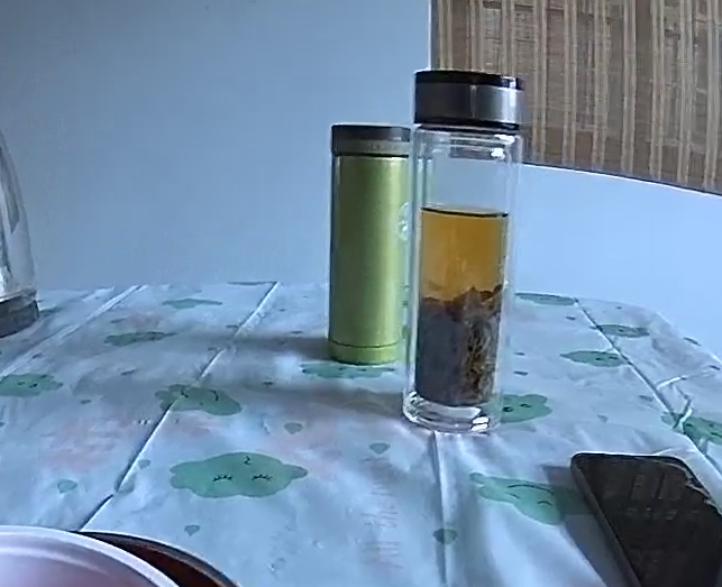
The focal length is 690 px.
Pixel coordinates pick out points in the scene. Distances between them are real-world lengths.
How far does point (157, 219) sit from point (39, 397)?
1.482m

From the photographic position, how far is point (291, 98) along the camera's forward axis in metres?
1.791

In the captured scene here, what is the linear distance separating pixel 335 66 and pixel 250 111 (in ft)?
0.817

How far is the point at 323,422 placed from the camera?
0.419 meters

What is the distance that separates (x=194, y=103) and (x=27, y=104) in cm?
50.9

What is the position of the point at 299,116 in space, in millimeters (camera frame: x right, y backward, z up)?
(-154, -1801, 481)

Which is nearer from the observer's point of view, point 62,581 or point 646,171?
point 62,581

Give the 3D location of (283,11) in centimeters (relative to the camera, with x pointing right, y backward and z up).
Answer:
(-18.7, -174.0, 77.1)

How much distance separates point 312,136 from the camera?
1812mm

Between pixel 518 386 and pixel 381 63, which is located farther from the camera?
pixel 381 63

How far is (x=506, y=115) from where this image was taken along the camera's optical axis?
380 millimetres

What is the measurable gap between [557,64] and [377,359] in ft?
4.961

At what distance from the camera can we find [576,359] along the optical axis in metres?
0.571

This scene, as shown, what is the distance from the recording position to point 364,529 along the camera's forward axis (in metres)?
0.303

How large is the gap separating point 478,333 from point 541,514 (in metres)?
0.124

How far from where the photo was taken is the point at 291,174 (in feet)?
6.012

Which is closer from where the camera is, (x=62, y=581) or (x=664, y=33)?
(x=62, y=581)

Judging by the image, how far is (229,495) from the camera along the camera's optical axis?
331 millimetres

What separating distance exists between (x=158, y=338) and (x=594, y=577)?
1.414 feet

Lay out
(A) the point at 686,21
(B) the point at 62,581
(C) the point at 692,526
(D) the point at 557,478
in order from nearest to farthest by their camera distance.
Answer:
(B) the point at 62,581, (C) the point at 692,526, (D) the point at 557,478, (A) the point at 686,21

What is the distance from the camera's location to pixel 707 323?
6.034 feet

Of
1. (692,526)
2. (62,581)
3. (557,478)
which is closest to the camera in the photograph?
(62,581)

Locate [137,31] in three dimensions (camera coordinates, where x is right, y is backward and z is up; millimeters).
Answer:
(-583, -1763, 764)
